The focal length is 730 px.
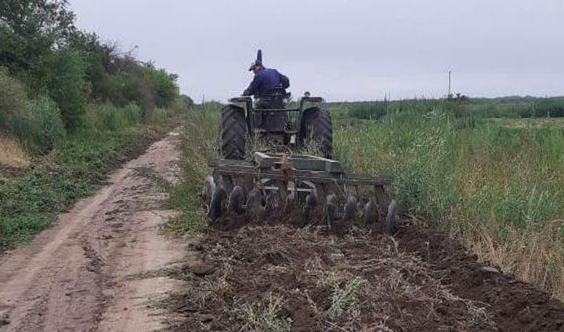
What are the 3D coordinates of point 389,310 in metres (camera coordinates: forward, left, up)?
(5.13, -0.75, -1.01)

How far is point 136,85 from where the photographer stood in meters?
41.9

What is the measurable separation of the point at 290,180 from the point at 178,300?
9.52 feet

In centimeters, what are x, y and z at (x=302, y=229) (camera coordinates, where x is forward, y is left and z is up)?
(796, -23, -69)

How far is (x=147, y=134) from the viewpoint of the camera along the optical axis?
30398mm

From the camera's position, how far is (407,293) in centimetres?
550

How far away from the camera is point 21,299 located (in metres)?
6.15

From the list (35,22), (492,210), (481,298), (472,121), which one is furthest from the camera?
(35,22)

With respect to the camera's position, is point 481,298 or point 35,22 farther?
point 35,22

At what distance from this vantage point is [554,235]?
6.45 metres

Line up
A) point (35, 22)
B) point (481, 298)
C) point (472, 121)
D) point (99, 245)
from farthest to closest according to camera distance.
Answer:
point (35, 22), point (472, 121), point (99, 245), point (481, 298)

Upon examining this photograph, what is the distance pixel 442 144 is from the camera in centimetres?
901

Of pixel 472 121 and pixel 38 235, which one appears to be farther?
pixel 472 121

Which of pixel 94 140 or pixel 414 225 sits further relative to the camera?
pixel 94 140

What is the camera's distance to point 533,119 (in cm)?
1083

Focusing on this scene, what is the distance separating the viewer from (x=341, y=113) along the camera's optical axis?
64.4ft

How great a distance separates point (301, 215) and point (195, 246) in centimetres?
127

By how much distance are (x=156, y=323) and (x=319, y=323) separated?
1.31 metres

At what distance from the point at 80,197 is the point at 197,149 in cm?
460

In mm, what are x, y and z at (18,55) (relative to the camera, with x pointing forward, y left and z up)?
(21396, 7857, 3295)

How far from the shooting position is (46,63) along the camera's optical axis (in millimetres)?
22393

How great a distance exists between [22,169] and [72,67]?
31.8ft

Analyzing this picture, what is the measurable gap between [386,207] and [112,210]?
448cm
